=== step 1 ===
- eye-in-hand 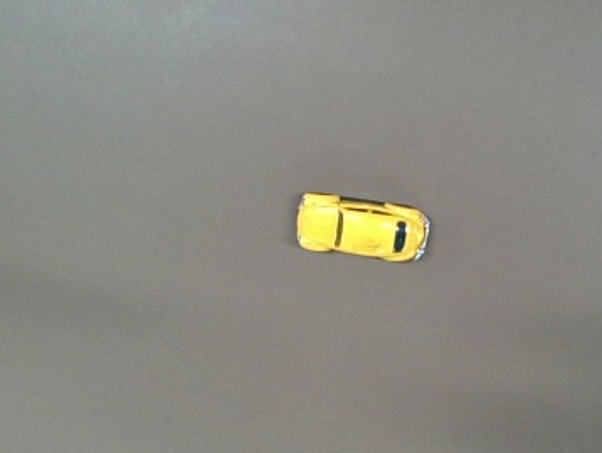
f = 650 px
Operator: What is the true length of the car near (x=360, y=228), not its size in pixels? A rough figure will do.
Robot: 4 inches
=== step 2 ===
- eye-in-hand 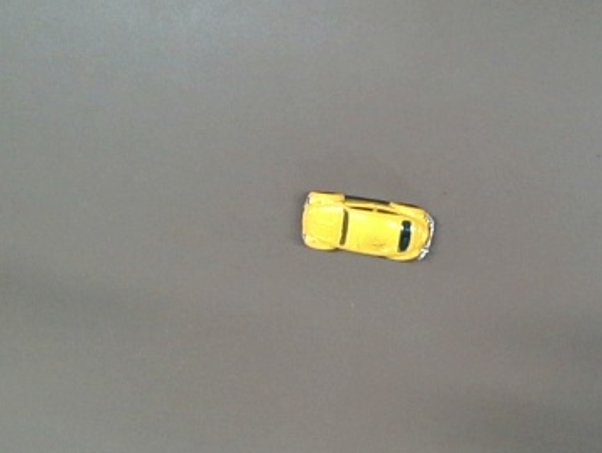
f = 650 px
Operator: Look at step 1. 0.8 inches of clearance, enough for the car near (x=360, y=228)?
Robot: No
